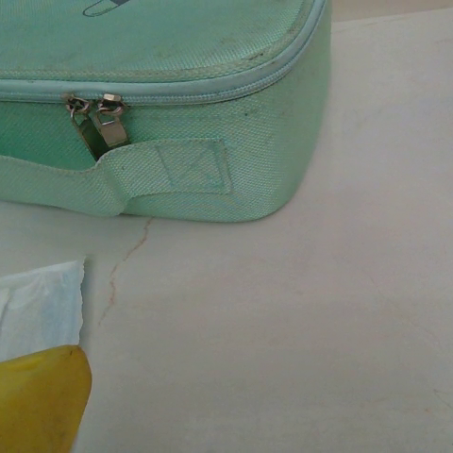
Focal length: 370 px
my fingertips and the white paper scrap: how far apart?
Answer: Estimated at 154 mm.
